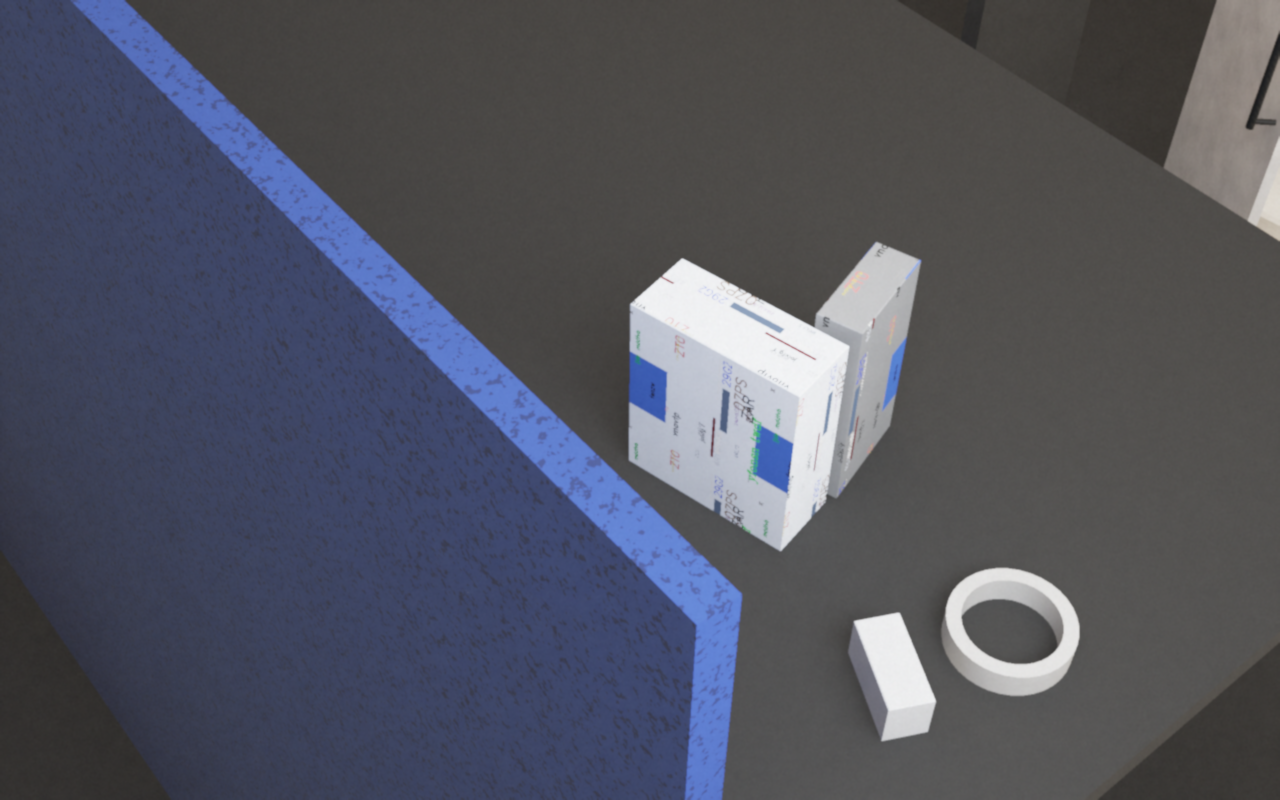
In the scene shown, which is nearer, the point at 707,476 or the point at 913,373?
the point at 707,476

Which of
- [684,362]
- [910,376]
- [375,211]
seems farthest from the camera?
[375,211]

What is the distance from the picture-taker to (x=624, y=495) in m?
0.576

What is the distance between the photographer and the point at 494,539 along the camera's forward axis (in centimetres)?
65.9

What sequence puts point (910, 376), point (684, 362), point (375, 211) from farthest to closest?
1. point (375, 211)
2. point (910, 376)
3. point (684, 362)

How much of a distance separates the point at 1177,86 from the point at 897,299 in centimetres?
228.8

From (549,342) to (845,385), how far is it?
31.7 cm

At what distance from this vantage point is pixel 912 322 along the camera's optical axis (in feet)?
4.783

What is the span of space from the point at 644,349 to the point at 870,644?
27.6cm

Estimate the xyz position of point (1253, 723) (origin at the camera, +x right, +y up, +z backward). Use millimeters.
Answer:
(853, -450, -2261)

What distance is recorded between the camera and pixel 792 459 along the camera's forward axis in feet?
3.938

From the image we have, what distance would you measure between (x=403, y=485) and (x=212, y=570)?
0.503 m

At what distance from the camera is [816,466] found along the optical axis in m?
1.254

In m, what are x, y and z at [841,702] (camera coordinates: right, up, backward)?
(0.147, -0.221, -1.188)

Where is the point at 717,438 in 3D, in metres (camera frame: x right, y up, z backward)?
(0.059, -0.029, -1.244)

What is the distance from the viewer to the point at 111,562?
1.564 m

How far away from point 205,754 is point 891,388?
83.0 centimetres

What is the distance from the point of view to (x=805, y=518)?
1.293 metres

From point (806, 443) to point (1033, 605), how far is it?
22.0 centimetres

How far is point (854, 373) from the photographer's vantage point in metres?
1.211

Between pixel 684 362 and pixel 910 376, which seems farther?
pixel 910 376

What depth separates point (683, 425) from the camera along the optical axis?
126.2 cm

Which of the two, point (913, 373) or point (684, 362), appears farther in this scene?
point (913, 373)
